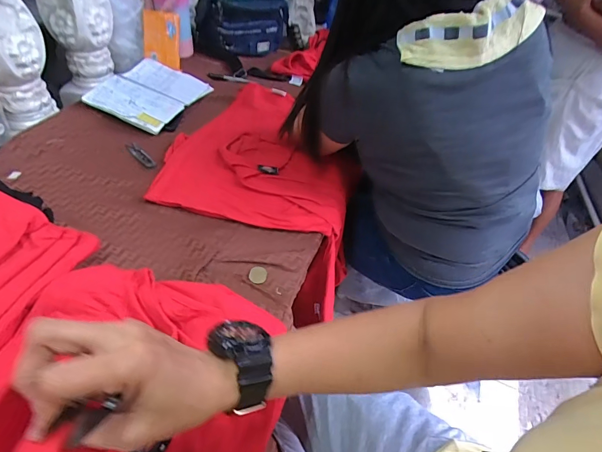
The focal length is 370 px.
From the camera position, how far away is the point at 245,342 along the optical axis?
283mm

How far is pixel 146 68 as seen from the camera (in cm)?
94.8

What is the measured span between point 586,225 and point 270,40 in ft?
5.724

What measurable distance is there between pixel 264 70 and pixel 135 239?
67.1 centimetres

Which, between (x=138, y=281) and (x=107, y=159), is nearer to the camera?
(x=138, y=281)

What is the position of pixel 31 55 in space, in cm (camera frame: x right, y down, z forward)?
(-50.8, -32.2, 70.3)

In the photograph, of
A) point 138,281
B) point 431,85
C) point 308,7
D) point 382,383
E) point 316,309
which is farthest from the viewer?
point 308,7

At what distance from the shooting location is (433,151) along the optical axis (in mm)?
565

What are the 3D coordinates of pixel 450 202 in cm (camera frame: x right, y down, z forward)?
(24.6, -3.8, 61.2)

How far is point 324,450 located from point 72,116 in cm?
79.7

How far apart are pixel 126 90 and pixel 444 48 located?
67.8cm

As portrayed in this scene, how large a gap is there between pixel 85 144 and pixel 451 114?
2.237 feet

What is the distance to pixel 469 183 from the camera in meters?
0.583

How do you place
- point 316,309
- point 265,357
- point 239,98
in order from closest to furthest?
point 265,357 < point 316,309 < point 239,98

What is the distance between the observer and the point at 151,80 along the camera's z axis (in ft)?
2.960

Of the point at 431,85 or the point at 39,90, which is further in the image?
the point at 39,90

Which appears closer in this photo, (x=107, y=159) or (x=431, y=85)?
(x=431, y=85)

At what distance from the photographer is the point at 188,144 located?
2.527 ft

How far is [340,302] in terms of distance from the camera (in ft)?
4.203

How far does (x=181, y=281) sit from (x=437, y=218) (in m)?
0.429

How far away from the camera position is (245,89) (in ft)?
3.169

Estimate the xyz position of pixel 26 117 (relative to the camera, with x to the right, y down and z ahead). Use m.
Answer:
(-0.559, -0.221, 0.759)

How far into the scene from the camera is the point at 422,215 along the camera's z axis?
2.130 ft
